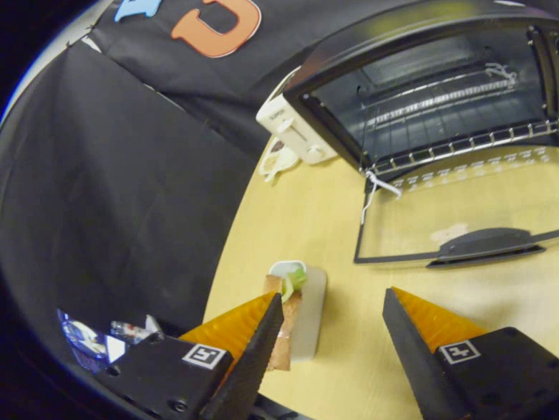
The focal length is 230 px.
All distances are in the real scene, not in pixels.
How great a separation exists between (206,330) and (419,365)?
9.5cm

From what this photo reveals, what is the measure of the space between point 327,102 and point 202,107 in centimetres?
77.9

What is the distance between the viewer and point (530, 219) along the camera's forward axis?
0.125 metres

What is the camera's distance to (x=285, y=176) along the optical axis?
0.511m

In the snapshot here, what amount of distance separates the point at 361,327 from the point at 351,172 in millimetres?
263

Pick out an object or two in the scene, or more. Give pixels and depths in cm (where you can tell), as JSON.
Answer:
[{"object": "white appliance", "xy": [298, 131], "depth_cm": 36.5}, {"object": "white string", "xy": [372, 178]}, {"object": "wooden table", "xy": [548, 299]}, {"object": "sandwich", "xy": [292, 307]}, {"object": "black toaster oven", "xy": [441, 84]}, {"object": "wire rack", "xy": [462, 139]}]

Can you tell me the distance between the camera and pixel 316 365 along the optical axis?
0.768 feet

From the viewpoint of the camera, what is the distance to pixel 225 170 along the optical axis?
949 mm

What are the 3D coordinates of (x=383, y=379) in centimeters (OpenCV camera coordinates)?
(9.3, 20.6, 16.5)

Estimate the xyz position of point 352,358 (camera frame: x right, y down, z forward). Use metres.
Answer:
(0.070, 0.193, 0.206)

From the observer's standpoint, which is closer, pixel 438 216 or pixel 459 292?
pixel 459 292

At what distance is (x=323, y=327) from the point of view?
256mm

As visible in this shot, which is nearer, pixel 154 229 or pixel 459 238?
pixel 459 238

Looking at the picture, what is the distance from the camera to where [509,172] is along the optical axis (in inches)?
6.21

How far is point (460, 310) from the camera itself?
0.148 meters

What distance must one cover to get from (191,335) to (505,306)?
23.8 centimetres

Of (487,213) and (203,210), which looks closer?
(487,213)

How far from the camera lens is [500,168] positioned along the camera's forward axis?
0.554ft
